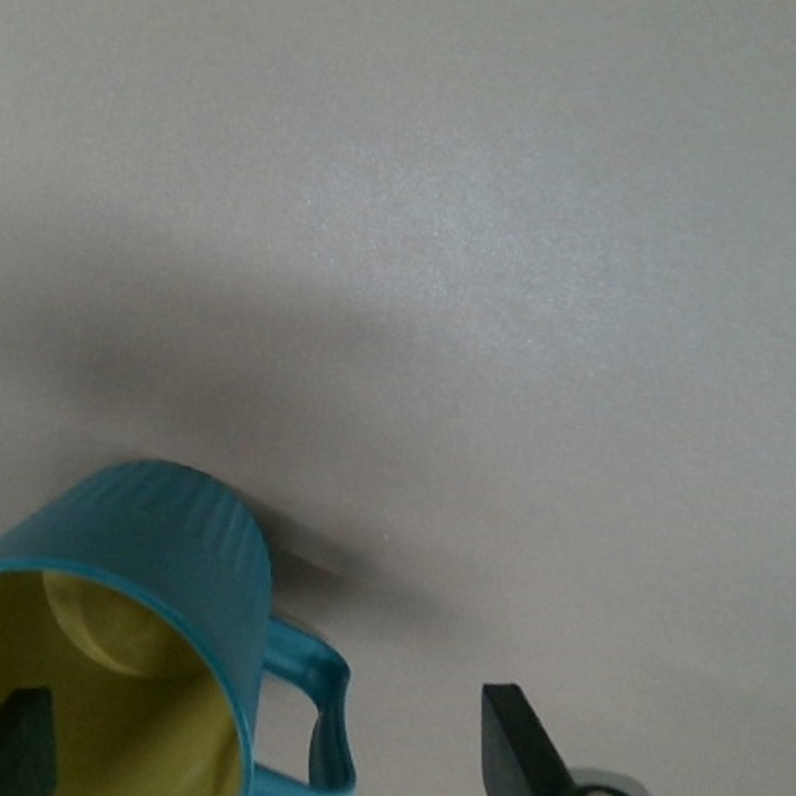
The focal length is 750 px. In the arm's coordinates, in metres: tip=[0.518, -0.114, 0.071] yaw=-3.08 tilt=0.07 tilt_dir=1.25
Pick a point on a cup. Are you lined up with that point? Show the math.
Cup: pixel (165, 714)
Where the gripper would land: (268, 700)
Error right in the picture: about -0.035 m
Error up in the picture: about -0.034 m
Picture right, in the arm's axes = (cos(yaw), sin(yaw)) = (cos(-3.08), sin(-3.08)) = (-0.998, -0.062)
Picture up, in the arm's axes = (-sin(yaw), cos(yaw)) = (0.062, -0.998)
Move = error right * picture right + error up * picture up = -0.035 * (-0.998, -0.062) + (-0.034) * (0.062, -0.998) = (0.033, 0.036) m
Target = tip + move = (0.518, -0.114) + (0.033, 0.036) = (0.551, -0.078) m
Distance to move = sqrt(0.033^2 + 0.036^2) = 0.049 m
Lined up (within 0.02 m)? 0.049 >= 0.02, so no
